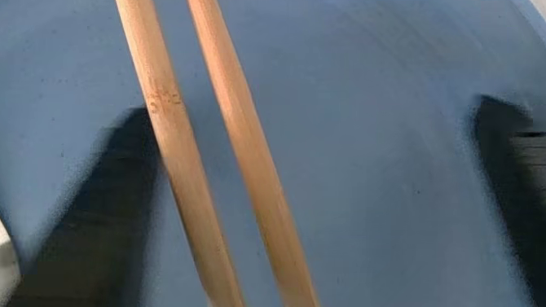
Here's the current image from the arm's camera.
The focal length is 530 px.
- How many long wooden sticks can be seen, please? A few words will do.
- Two wooden sticks
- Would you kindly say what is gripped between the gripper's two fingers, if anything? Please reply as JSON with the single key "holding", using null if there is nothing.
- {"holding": null}
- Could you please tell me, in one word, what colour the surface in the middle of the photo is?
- Blue
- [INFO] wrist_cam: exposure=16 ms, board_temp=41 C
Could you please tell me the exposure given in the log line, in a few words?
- It is 16 ms
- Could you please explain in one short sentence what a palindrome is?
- A palindrome is a word or phrase that reads the same forwards and backwards.
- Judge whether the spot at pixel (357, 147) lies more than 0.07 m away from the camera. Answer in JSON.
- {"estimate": true}
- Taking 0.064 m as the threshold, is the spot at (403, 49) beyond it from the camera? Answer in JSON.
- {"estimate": true}
